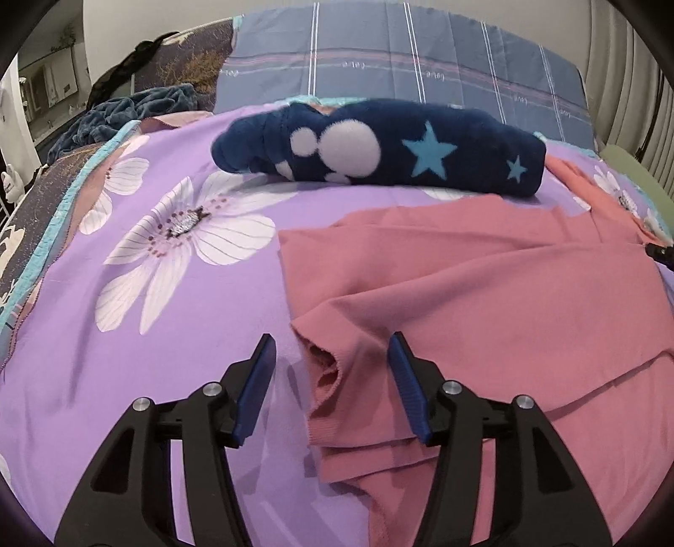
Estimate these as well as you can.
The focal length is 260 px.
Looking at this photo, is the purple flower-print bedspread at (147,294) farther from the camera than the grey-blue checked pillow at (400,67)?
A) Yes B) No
B
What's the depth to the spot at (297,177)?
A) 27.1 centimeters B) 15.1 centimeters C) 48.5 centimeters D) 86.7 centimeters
A
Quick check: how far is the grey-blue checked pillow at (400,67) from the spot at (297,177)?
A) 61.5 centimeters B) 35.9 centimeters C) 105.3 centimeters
A
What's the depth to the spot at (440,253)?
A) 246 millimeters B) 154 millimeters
B
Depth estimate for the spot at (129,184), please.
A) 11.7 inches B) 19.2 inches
A
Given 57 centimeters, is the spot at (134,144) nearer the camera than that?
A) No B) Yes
B
